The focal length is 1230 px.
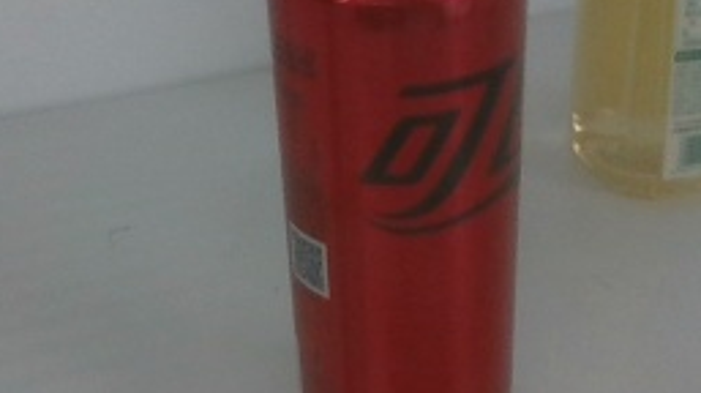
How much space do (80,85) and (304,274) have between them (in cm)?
30.3

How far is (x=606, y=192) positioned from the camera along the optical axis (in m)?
0.460

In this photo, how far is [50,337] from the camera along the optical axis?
389 mm

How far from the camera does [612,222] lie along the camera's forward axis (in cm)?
44.1

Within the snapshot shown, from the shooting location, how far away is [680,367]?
1.181ft

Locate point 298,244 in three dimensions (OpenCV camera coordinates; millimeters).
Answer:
(-12, 11, 279)

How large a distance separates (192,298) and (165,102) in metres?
0.170

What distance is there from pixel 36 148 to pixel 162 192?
0.076 metres

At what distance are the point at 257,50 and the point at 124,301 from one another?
0.201 meters

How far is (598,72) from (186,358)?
181mm

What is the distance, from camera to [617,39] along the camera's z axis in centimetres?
43.2

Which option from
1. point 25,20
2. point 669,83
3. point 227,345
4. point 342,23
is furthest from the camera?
point 25,20

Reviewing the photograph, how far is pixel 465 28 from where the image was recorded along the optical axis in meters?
0.237

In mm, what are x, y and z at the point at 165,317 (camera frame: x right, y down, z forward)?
(-60, 39, 396)

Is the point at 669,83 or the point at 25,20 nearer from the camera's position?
the point at 669,83

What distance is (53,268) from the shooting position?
428 millimetres

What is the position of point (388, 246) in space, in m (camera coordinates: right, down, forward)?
(0.008, 0.011, 0.264)

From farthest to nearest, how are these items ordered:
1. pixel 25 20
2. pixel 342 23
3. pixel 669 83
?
pixel 25 20 → pixel 669 83 → pixel 342 23

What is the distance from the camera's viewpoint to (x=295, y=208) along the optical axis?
0.899ft

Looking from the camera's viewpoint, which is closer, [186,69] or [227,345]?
[227,345]

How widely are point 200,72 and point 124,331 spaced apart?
209 millimetres

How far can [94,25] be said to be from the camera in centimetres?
54.6

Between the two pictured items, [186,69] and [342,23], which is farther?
[186,69]
